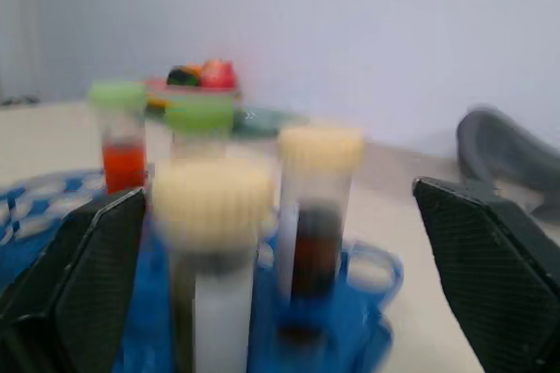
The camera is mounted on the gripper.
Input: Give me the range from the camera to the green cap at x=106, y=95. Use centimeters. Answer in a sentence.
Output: The camera is separated from the green cap at x=106, y=95 by 23.4 cm.
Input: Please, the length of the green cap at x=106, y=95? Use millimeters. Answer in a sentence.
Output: The real-world length of the green cap at x=106, y=95 comes to approximately 34 mm.
